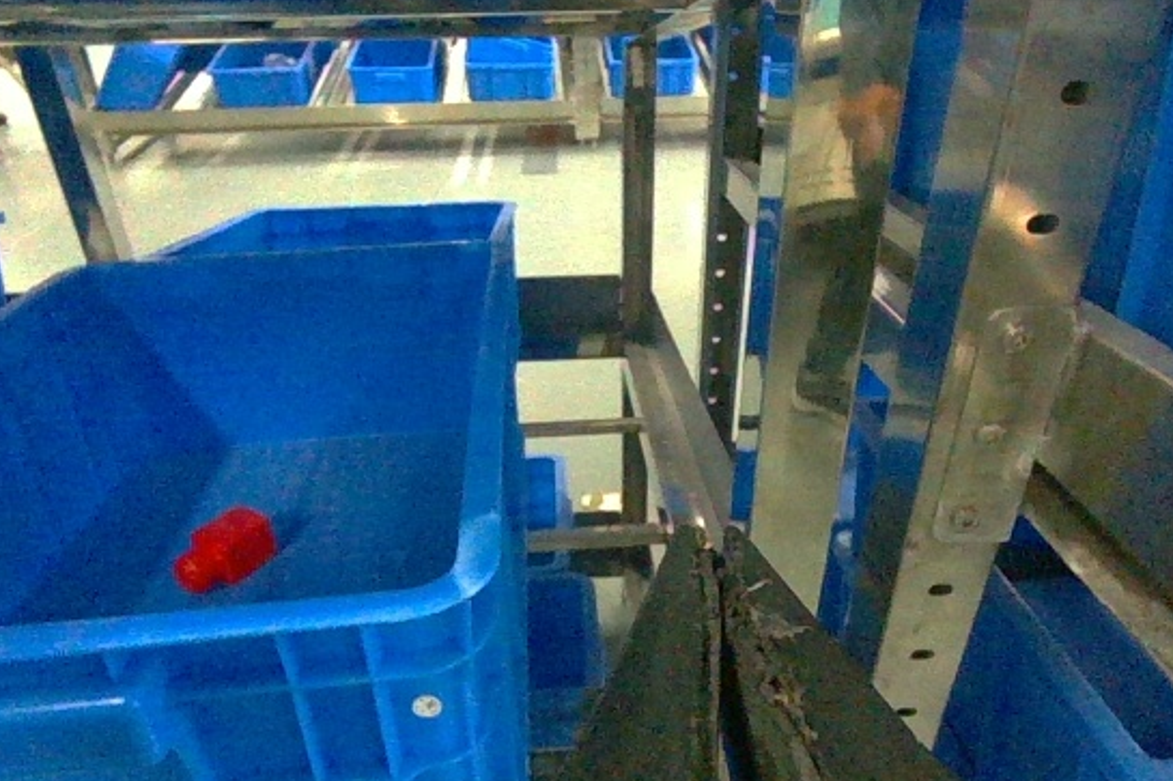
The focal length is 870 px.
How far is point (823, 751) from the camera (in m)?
0.067
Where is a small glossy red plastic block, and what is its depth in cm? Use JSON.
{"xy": [233, 545], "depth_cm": 54.8}
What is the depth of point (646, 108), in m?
1.001
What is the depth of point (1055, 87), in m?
0.304
